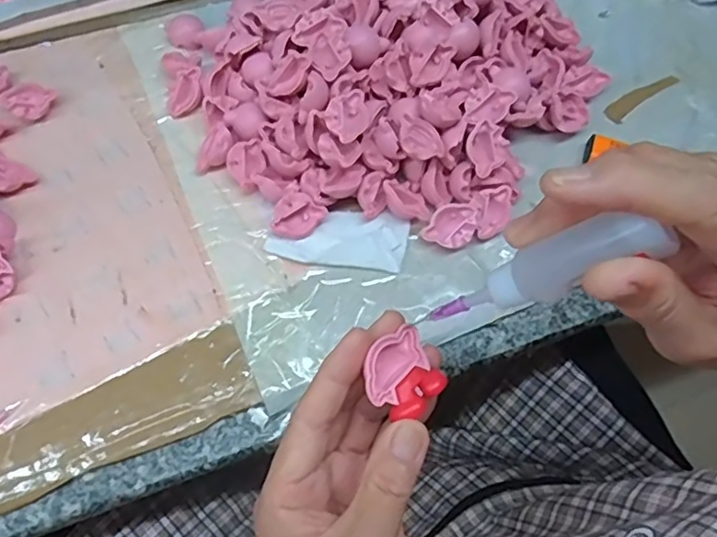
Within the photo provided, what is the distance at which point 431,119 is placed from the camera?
15.39 inches

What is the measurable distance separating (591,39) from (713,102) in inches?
4.14

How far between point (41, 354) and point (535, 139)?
14.63 inches

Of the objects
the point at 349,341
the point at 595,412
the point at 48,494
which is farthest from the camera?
the point at 595,412

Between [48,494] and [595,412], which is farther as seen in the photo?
[595,412]

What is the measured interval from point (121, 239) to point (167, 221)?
3.3 cm

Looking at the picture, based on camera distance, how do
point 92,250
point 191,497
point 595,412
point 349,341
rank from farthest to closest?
point 595,412 → point 191,497 → point 92,250 → point 349,341

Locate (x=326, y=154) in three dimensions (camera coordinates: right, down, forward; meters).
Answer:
(-0.022, -0.076, 0.388)

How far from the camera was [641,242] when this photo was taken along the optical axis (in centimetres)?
19.3

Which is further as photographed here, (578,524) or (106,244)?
(106,244)

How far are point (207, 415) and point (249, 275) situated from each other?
9.2 cm

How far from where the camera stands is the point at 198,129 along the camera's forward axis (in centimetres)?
42.5

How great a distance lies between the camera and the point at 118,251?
0.381 metres

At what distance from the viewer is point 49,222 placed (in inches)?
15.15

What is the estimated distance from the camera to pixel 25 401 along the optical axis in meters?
0.338

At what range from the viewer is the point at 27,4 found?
434 mm

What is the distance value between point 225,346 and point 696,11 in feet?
1.581

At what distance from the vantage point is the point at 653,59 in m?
0.487

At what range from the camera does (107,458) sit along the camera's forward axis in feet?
1.101

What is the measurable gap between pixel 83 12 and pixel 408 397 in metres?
0.399

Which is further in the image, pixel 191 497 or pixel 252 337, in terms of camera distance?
pixel 191 497

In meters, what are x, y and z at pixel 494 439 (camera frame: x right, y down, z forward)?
(0.115, 0.145, 0.509)

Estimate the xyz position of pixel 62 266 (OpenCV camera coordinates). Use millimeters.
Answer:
(-194, -2, 373)
